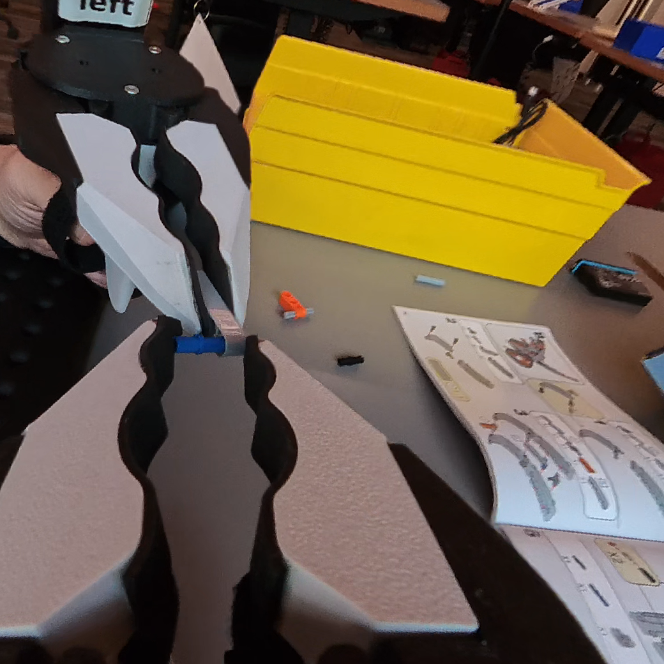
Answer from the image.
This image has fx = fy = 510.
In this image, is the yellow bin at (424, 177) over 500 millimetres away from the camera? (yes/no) No.
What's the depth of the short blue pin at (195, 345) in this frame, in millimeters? 143 millimetres.
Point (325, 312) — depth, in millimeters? 367 millimetres.
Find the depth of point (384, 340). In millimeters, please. 362 millimetres.
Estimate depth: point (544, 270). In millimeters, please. 486 millimetres.
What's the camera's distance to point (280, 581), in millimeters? 68 millimetres.
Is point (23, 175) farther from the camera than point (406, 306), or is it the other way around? Point (406, 306).
